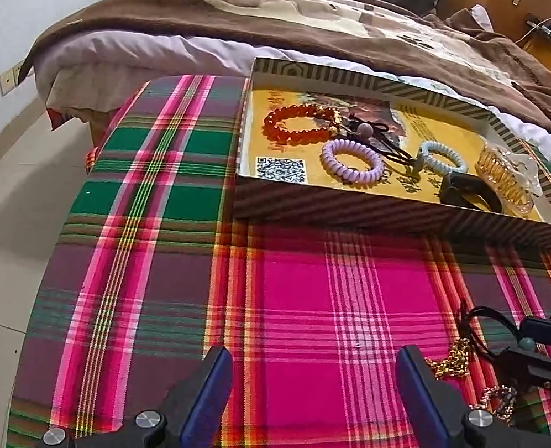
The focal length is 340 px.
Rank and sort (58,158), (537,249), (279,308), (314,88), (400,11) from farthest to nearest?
(400,11), (58,158), (314,88), (537,249), (279,308)

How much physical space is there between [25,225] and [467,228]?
1.09m

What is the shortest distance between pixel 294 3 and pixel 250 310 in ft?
3.40

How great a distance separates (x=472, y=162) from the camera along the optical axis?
32.8 cm

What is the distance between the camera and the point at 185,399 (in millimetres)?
84

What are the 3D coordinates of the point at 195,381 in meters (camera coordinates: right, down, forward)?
(-0.025, 0.047, 0.093)

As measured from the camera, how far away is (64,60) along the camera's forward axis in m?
0.56

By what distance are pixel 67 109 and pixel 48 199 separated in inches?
16.59

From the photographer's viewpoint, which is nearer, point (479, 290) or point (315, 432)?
point (315, 432)

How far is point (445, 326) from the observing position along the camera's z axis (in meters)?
0.18

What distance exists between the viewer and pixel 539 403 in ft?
0.48

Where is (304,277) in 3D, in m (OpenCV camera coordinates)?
(0.017, 0.032, 0.198)

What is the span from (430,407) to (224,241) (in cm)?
15.8

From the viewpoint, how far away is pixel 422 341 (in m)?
0.17

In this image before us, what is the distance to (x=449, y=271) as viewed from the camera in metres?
0.22

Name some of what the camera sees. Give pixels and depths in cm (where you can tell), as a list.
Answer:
- pale blue coil (442, 156): 32.1 cm
- lilac coil (352, 163): 28.1 cm
- black band (467, 197)
- orange bracelet (302, 125)

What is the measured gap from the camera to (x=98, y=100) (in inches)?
24.12
